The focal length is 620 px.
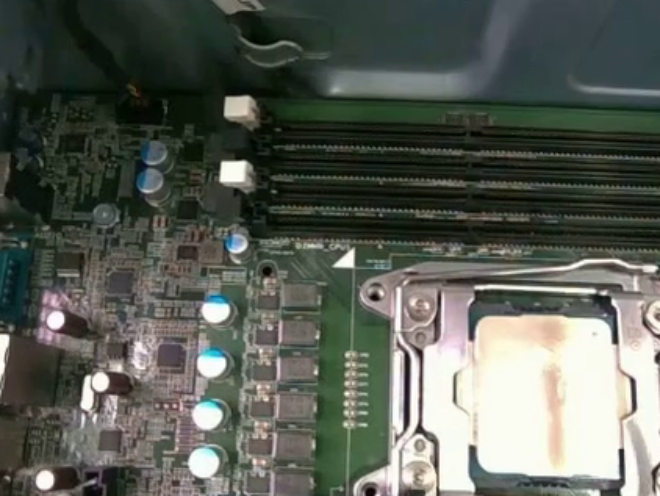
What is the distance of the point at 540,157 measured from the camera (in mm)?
190

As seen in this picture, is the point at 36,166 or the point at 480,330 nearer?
the point at 480,330

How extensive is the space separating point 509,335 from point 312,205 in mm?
69

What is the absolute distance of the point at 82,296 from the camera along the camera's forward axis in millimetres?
184

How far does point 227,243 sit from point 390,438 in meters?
0.071

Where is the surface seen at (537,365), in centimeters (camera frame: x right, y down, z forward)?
(5.7, 3.2, 16.7)

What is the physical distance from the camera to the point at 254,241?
187 mm

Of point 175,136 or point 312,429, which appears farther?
point 175,136

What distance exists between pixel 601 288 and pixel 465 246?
0.041 meters

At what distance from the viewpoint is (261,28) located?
0.174 m

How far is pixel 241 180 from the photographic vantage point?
0.172m

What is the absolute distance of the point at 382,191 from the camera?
0.186 metres

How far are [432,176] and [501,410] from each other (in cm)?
7.2

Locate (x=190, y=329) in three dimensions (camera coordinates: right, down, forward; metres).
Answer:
(-0.040, 0.024, 0.180)

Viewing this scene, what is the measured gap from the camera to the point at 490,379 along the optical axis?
0.167m

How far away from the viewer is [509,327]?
0.559 ft

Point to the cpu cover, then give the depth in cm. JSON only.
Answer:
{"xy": [434, 366], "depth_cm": 17.0}
